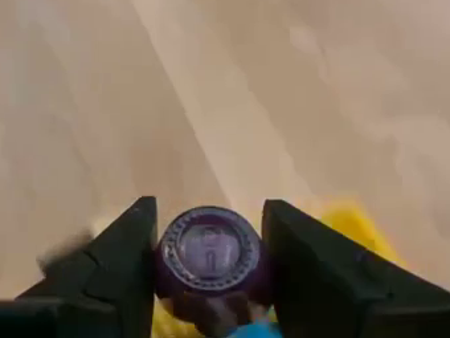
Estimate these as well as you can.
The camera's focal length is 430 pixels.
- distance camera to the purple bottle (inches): 3.1
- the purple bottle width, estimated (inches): 0.8
